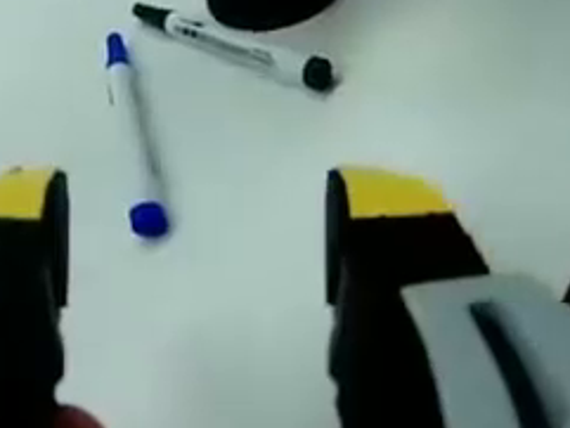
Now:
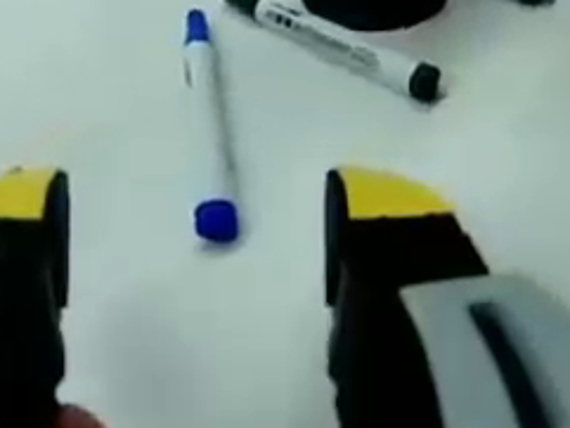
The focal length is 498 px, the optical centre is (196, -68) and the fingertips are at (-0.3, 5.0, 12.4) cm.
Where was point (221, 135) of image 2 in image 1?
[144, 146]
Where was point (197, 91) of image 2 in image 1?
[119, 108]
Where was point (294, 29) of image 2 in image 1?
[199, 39]
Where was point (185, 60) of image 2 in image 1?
[107, 82]
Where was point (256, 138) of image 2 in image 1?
[176, 144]
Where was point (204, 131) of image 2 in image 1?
[129, 143]
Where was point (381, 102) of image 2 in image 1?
[282, 97]
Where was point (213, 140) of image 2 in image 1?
[138, 151]
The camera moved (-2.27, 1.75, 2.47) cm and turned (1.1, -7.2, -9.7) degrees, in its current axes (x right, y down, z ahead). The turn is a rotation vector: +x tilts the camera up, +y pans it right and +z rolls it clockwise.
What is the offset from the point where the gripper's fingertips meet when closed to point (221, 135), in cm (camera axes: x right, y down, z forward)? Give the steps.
In image 1: (144, 146)
Lens distortion: too large to triangulate
Depth ≈ 17.1 cm
Right of the camera ≈ 0.9 cm
Down from the camera ≈ 7.4 cm
From the fingertips = (right, down, depth) − fingertips = (0.9, 7.4, 17.1) − (-0.3, 5.0, 12.4) = (1.2, 2.4, 4.7) cm
Is that point where the fingertips would close? no
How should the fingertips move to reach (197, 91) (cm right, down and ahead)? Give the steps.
In image 1: (119, 108)
Lens distortion: too large to triangulate
Depth ≈ 19.3 cm
Right of the camera ≈ 0.0 cm
Down from the camera ≈ 6.4 cm
From the fingertips = (right, down, depth) − fingertips = (0.0, 6.4, 19.3) − (-0.3, 5.0, 12.4) = (0.3, 1.4, 6.9) cm
Is that point where the fingertips would close? no
